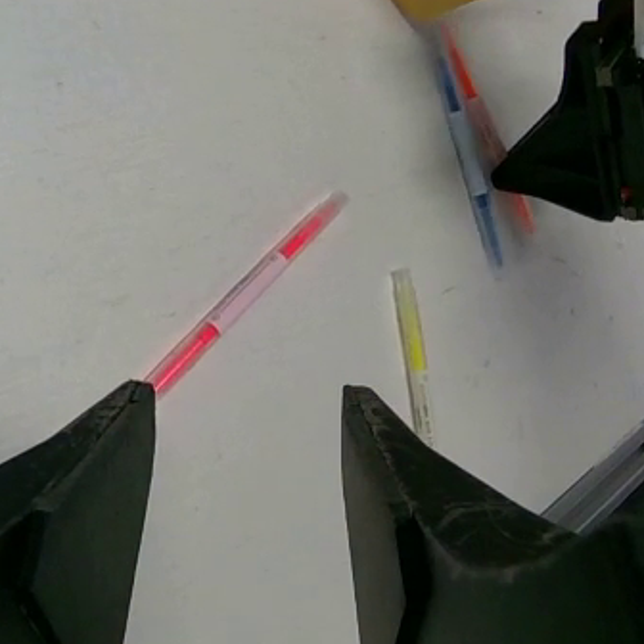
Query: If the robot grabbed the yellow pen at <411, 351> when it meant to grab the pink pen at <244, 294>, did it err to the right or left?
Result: right
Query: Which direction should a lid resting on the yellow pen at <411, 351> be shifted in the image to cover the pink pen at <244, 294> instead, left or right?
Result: left
